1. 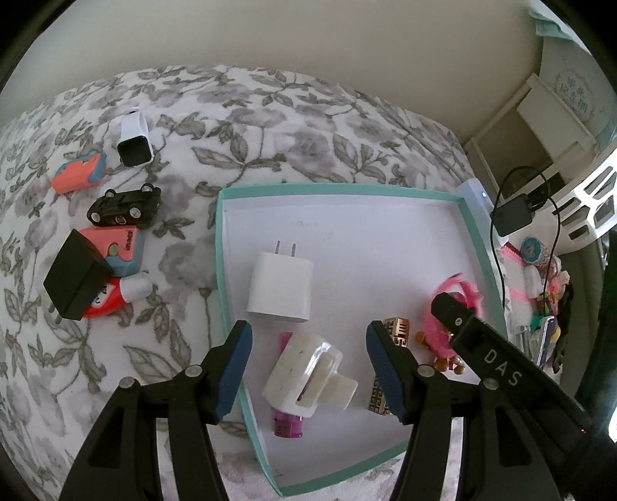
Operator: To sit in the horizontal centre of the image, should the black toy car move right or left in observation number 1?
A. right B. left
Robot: A. right
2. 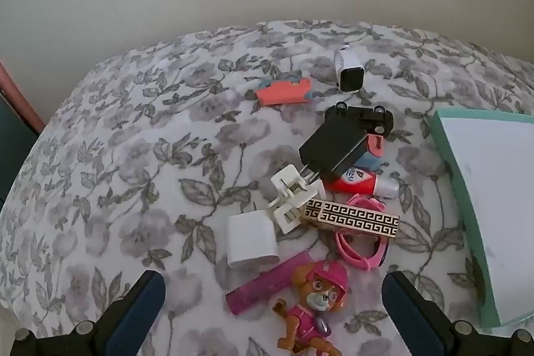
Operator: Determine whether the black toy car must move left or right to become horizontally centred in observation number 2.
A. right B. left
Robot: B. left
